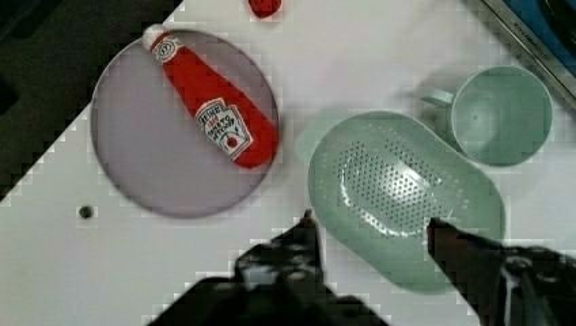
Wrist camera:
Is the distance from the camera to point (514,279) smaller than the distance from the camera to the ketchup bottle at (218,116)?
yes
What's the range from the camera to point (266,291)? Report lengths in centimetres. Just the number.
11.0
Estimate how far the ketchup bottle at (218,116) lies from point (266,291) in the physical scene. Report lengths in centimetres. Just the number.
44.4
What is the depth value of point (511,235)? Report lengths in centimetres. Just the number.
59.5
For this image, determine the depth of point (239,45). Report lengths in centimetres. Just the number.
59.3
What distance is point (264,306) from the camera at? Report lengths in centimetres. Just the number.
10.6
Taking 20 cm as the threshold, is point (203,288) beyond it from the camera?
no
Are the camera and point (480,262) separated by more than 6.9 cm?
yes
